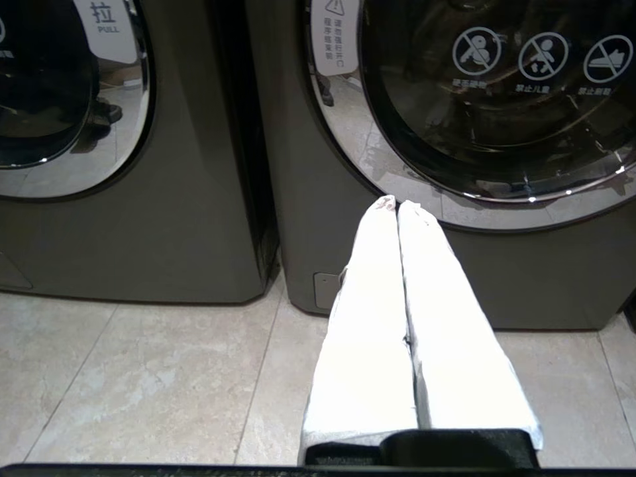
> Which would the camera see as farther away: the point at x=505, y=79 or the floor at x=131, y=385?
the floor at x=131, y=385
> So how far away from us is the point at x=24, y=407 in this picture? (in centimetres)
about 80.3 centimetres
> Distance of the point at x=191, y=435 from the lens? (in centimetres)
about 74.8 centimetres
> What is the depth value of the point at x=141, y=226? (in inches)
about 29.7 inches
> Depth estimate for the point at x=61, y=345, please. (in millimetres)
about 882 millimetres
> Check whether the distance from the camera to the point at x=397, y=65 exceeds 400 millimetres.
yes
